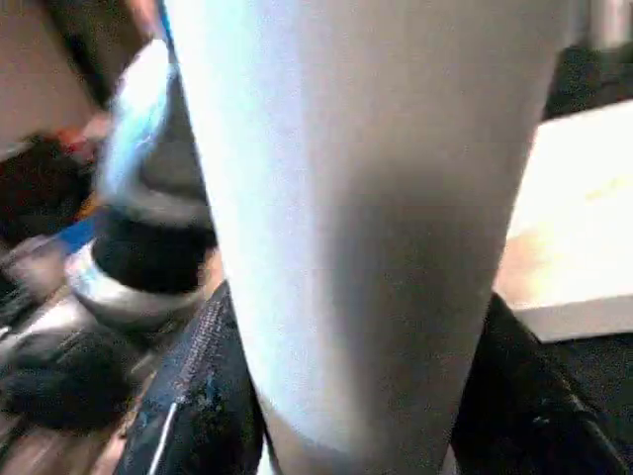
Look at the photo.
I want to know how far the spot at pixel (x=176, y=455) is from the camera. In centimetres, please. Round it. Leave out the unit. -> 6
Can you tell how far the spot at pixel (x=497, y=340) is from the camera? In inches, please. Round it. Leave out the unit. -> 3
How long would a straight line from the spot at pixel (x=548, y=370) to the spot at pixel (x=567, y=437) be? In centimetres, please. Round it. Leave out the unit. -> 1
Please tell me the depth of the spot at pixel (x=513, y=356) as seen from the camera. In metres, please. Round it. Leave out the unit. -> 0.07
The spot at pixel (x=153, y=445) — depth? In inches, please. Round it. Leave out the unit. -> 2
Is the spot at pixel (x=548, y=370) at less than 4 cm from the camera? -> no
